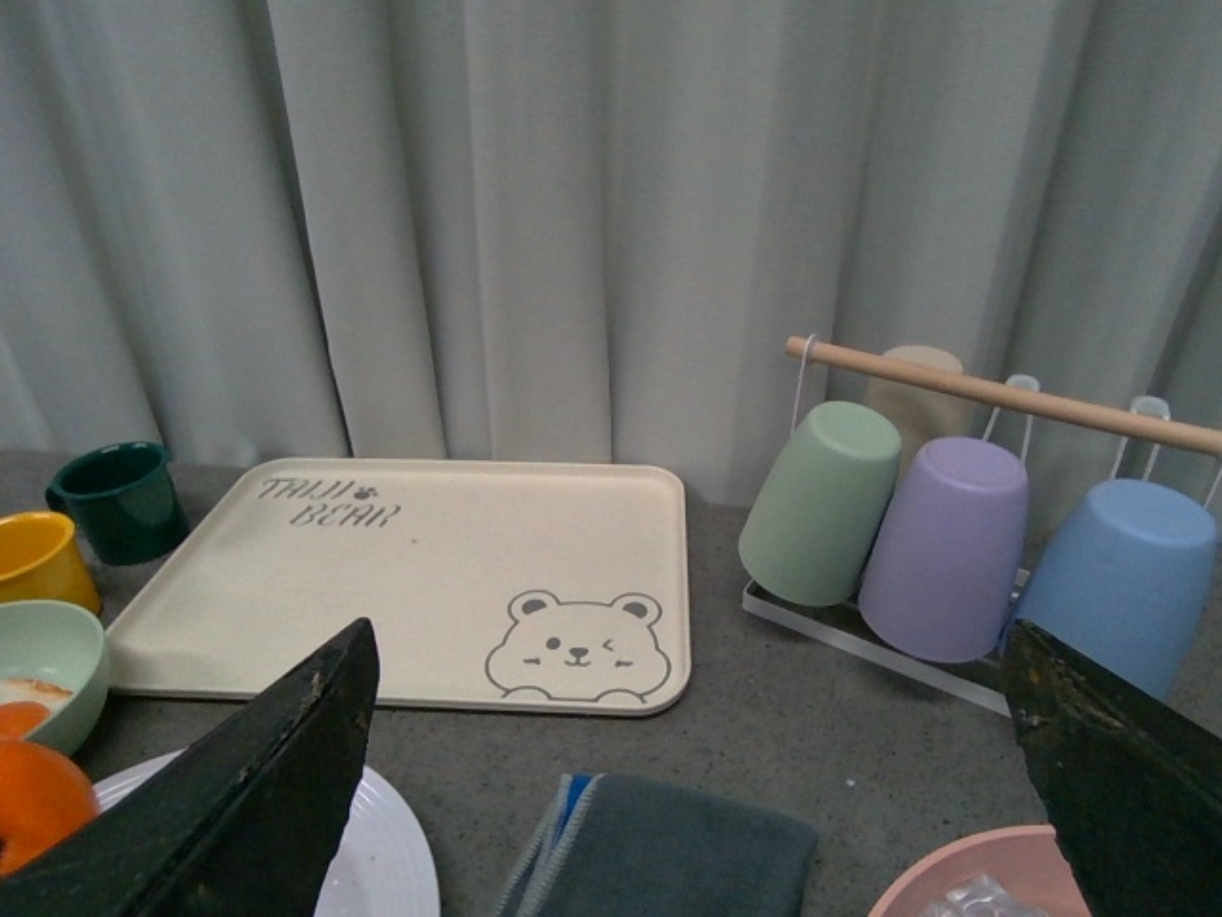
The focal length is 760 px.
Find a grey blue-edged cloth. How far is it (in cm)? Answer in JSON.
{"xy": [621, 845], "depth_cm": 35.8}
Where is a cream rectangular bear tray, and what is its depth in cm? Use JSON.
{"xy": [516, 583], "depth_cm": 54.3}
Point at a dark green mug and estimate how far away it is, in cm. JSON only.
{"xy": [117, 491], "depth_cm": 53.5}
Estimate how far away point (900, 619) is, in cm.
40.7
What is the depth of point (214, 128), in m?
0.518
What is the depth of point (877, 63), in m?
0.494
